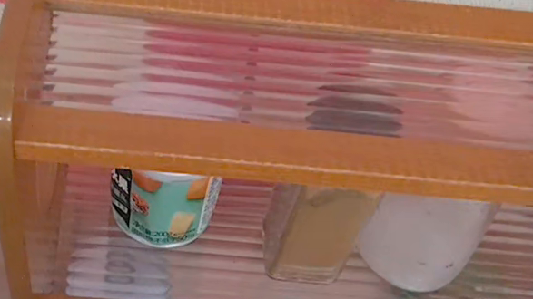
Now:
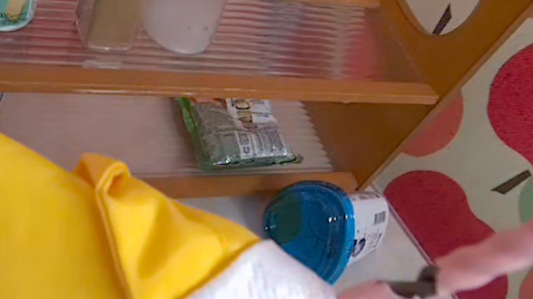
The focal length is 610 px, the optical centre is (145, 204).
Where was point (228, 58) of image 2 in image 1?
[488, 292]
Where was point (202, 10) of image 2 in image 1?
[445, 246]
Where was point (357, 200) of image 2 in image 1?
out of view
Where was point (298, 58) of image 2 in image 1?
out of view
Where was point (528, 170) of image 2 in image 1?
out of view
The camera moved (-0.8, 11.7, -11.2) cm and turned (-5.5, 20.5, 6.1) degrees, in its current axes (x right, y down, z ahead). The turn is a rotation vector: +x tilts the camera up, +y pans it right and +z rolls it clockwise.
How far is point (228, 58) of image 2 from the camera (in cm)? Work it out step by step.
Match in image 1: (488, 292)
Lens distortion: small, but non-square pixels can throw off triangulation
Depth ≈ 51.6 cm
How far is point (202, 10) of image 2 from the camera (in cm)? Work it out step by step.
Match in image 1: (445, 246)
Lens distortion: small, but non-square pixels can throw off triangulation
Depth ≈ 47.0 cm
